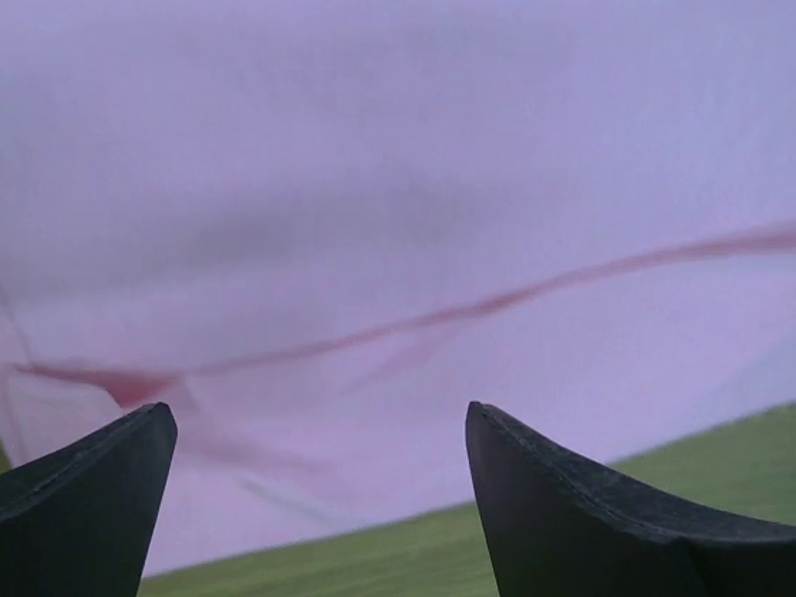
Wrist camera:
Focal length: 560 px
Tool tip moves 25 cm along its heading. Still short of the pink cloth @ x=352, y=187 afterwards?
no
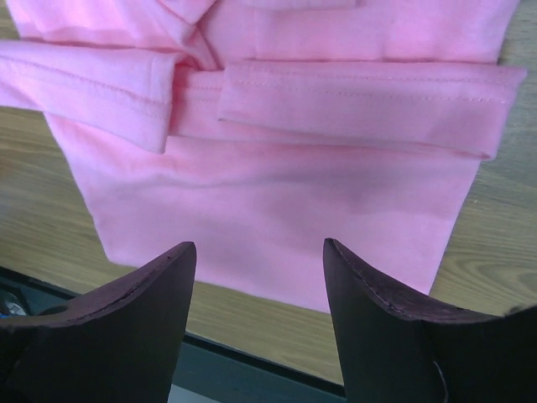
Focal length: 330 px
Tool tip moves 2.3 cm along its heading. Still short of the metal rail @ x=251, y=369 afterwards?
no
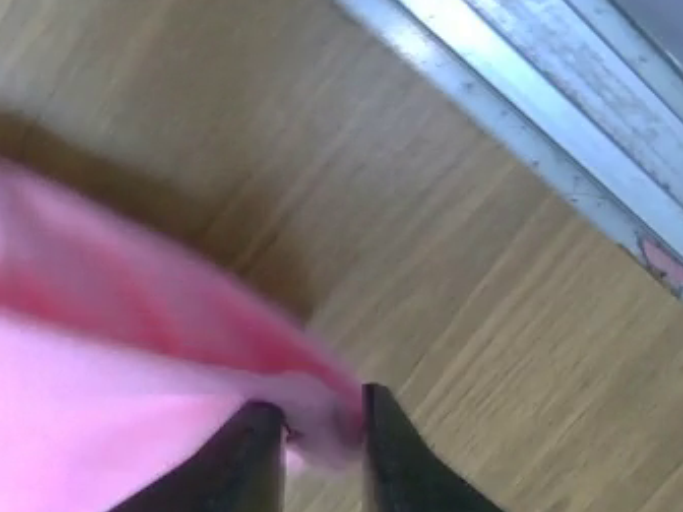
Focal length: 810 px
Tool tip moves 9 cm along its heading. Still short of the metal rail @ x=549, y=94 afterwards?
no
